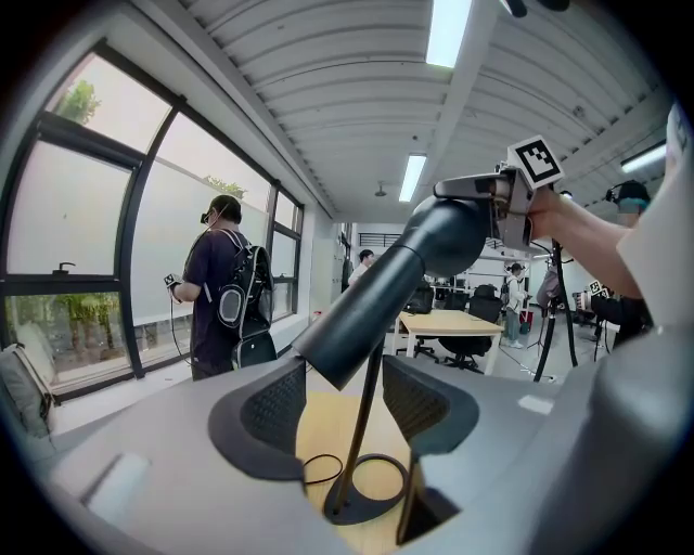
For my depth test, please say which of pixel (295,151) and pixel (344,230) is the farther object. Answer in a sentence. I'd go with pixel (344,230).
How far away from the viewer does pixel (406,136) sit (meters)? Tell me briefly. 1.54m from the camera.
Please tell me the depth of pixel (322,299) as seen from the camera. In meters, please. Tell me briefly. Around 2.99m.
